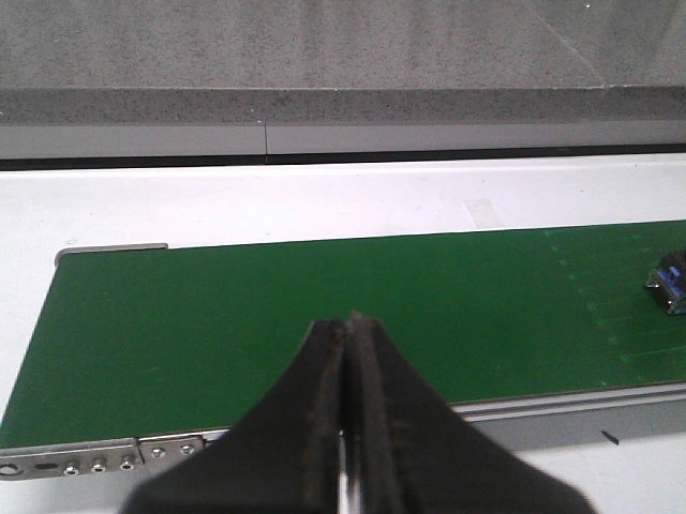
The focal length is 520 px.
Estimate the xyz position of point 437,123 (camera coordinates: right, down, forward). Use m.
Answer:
(0.105, -0.123, 0.591)

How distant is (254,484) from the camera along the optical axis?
0.054 metres

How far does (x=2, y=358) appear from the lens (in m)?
0.399

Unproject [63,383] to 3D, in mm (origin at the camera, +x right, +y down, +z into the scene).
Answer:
(-165, 89, 311)

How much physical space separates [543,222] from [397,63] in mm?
239

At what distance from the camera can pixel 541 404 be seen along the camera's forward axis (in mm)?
324

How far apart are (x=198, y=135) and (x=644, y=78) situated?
1.661ft

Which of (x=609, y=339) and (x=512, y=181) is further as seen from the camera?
(x=512, y=181)

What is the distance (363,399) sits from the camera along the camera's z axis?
77mm

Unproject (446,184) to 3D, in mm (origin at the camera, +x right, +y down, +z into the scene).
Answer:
(116, -55, 592)

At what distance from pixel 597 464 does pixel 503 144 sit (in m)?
0.380

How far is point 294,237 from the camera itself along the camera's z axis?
514 millimetres

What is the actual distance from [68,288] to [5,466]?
0.121 metres

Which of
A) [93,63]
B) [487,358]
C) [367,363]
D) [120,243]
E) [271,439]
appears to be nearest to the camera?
[271,439]

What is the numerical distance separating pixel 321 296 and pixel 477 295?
11.3 centimetres

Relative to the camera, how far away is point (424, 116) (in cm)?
57.8

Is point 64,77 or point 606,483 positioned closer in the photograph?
point 606,483

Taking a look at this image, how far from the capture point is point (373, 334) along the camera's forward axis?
94 millimetres

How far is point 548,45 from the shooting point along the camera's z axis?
661 mm

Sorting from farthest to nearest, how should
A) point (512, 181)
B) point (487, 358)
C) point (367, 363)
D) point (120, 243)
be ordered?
1. point (512, 181)
2. point (120, 243)
3. point (487, 358)
4. point (367, 363)

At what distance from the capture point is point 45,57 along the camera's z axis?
0.553m

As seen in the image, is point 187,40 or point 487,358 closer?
point 487,358

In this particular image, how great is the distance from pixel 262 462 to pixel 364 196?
51.6 centimetres
